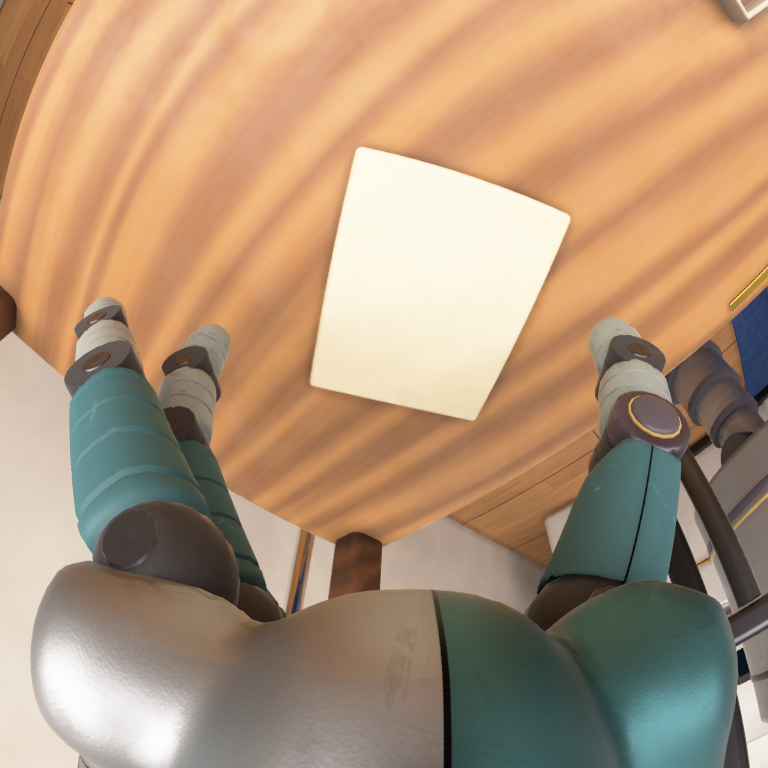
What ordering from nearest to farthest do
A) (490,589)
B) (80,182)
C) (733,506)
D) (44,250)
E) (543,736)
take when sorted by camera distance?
(543,736) < (80,182) < (44,250) < (733,506) < (490,589)

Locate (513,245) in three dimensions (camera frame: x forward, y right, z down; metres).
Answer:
(0.216, 0.081, -0.087)

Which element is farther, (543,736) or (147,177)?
(147,177)

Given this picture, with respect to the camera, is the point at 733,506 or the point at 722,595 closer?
the point at 733,506

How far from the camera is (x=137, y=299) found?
254 millimetres

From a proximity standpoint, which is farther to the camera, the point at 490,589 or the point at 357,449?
the point at 490,589

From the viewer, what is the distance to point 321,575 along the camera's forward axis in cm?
112.0

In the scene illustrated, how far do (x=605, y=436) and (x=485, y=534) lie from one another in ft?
6.726

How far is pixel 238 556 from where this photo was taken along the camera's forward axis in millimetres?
92

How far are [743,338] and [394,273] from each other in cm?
176.5

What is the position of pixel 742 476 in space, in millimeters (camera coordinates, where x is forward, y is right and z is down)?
(356, 520, 134)

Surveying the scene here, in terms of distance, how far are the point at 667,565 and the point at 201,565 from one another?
11.3cm

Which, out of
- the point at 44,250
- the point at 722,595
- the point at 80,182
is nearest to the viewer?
the point at 80,182

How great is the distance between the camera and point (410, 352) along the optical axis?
0.268m

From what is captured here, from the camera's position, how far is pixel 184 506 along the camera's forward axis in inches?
2.52

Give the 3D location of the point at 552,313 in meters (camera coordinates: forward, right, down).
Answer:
(0.251, 0.122, -0.051)

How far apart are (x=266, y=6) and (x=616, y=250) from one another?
0.277 m

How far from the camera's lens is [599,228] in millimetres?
209

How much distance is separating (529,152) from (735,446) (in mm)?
646

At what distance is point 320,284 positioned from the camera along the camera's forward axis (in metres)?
0.247

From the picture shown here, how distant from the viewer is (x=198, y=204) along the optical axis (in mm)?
211

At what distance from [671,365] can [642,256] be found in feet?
0.385

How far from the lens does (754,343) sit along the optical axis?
1089 millimetres
